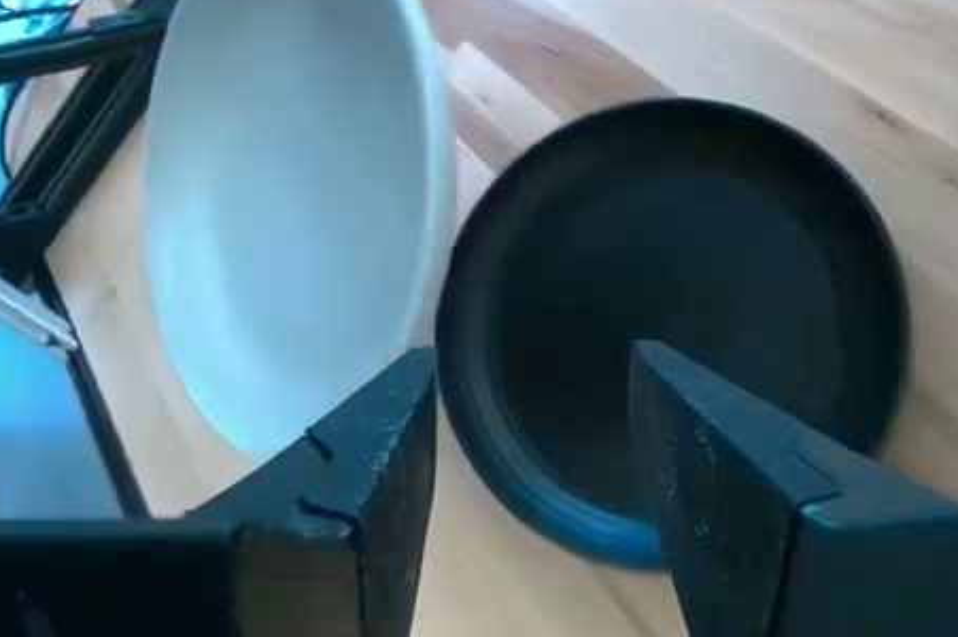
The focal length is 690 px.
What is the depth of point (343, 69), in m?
0.239
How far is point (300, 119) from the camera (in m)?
0.260
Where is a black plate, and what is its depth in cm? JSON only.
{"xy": [676, 230], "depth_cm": 30.6}
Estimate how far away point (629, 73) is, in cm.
34.5
